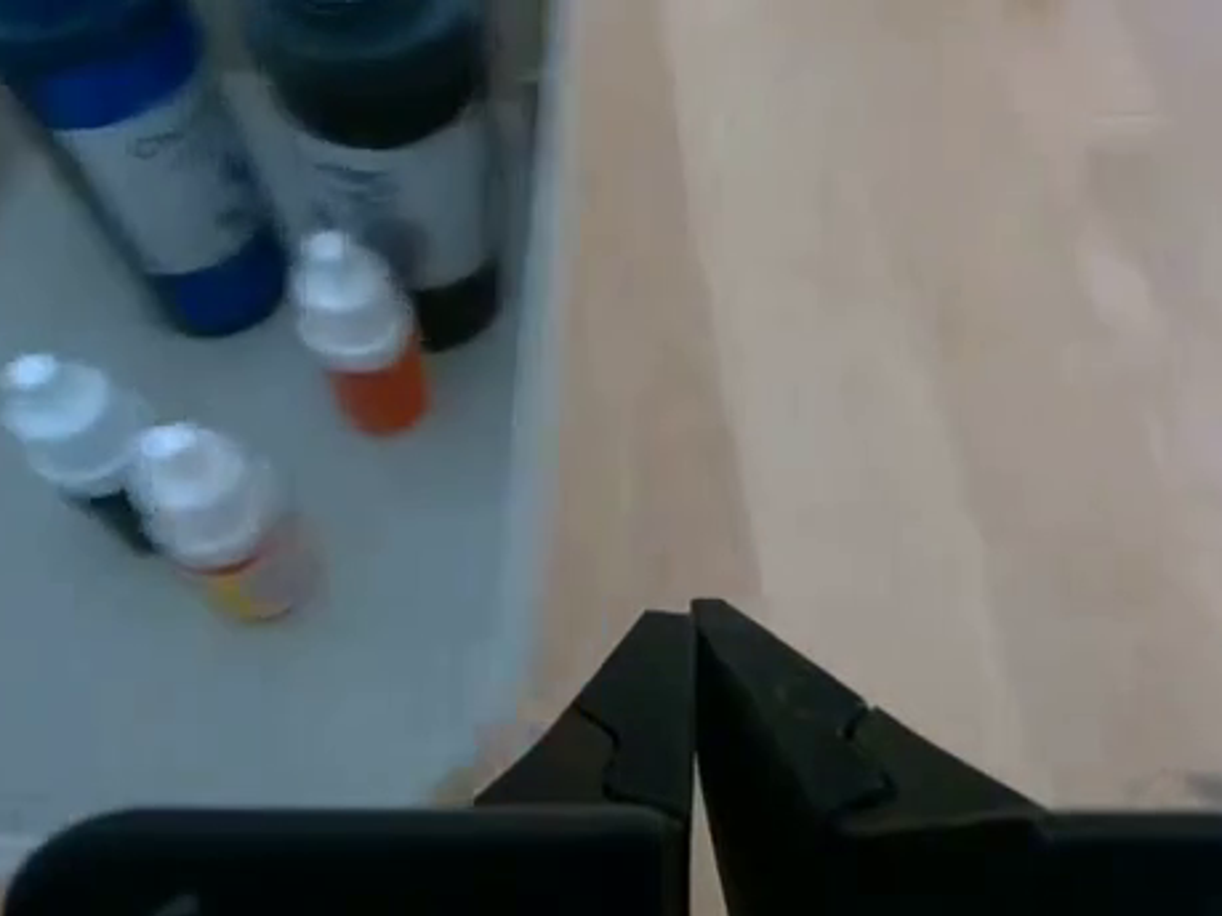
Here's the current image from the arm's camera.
Tell me how wide the small white-capped bottle near (208, 491) is. (in metres) Number only.
0.020

How far away from the viewer does the white cap near (78, 422) sit? (in metres) Number only.
0.133

